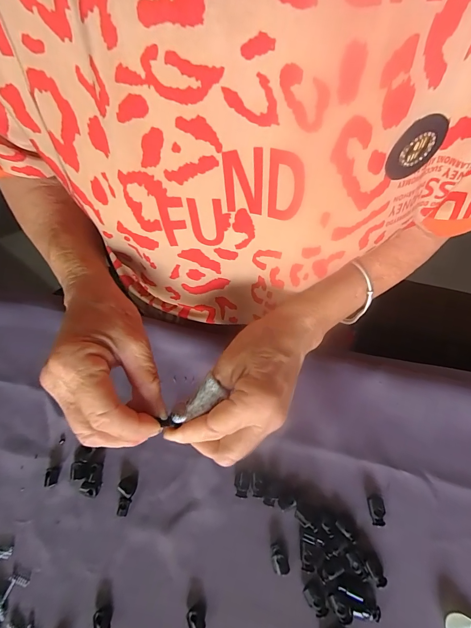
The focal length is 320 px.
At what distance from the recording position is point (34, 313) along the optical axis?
1.110ft

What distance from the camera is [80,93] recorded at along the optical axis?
6.58 inches

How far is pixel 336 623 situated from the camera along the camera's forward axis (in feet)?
0.782

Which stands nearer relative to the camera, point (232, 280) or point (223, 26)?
point (223, 26)

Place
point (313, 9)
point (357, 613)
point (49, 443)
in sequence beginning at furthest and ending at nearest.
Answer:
point (49, 443), point (357, 613), point (313, 9)

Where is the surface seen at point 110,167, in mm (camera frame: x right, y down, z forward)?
(-74, -87, 191)

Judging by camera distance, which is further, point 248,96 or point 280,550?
point 280,550

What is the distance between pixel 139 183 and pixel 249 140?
7.1 cm

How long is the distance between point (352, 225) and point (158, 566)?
296mm

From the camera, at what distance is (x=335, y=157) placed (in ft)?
0.572

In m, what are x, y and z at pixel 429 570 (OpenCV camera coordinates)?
(0.153, 0.202, 0.253)

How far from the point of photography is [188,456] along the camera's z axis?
28.4cm

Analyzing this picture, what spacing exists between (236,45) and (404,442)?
30.8 cm

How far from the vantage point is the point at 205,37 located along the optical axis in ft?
0.431

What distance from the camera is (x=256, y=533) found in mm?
262

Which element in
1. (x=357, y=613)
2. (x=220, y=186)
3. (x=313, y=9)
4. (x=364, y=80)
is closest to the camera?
(x=313, y=9)

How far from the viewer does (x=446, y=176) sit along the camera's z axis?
0.199 metres

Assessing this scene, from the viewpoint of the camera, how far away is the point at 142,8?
129 millimetres

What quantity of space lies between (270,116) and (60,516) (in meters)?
0.333

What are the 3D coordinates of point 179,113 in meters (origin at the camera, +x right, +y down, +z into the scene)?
(-0.027, -0.099, 0.158)

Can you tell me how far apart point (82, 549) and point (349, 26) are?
378mm

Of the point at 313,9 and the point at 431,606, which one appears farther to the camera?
the point at 431,606

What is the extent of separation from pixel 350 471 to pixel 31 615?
10.83 inches
